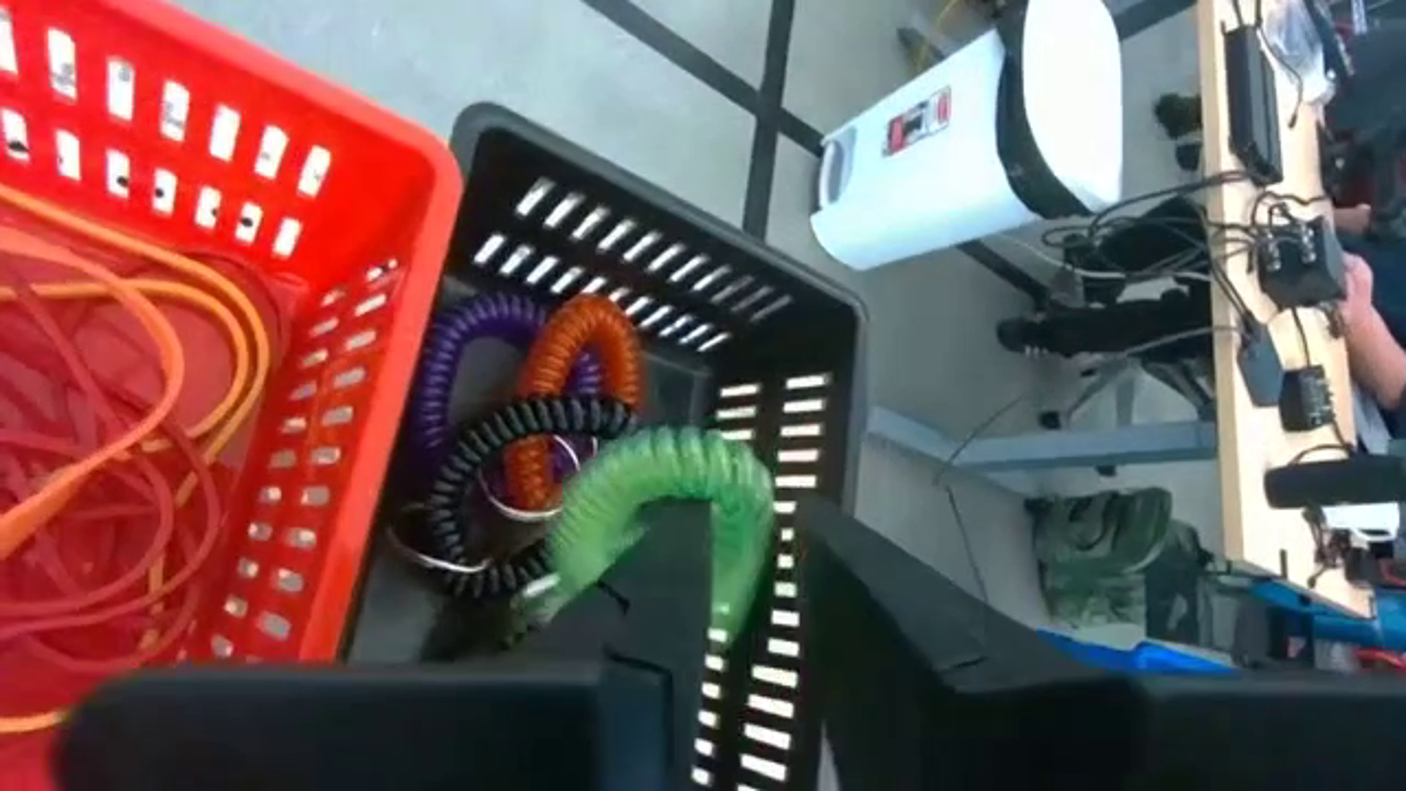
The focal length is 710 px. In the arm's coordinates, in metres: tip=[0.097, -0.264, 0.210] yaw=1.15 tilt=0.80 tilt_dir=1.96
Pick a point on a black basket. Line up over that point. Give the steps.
Black basket: pixel (813, 350)
Spot straight below the gripper: (538, 523)
Offset right in the image ≈ 0.060 m
Offset up in the image ≈ 0.045 m
Image right, in the arm's axes = (cos(yaw), sin(yaw)) = (cos(1.15), sin(1.15)) = (0.408, 0.913)
Image up, in the arm's axes = (-sin(yaw), cos(yaw)) = (-0.913, 0.408)
Move = offset right × image right + offset up × image up = 0.060 × (0.408, 0.913) + 0.045 × (-0.913, 0.408) = (-0.017, 0.073) m
New position = tip + move = (0.097, -0.264) + (-0.017, 0.073) = (0.080, -0.191) m
Distance to move = √((-0.017)² + 0.073²) = 0.075 m
Lined up before moving (within 0.02 m)? 0.075 ≥ 0.02, so no
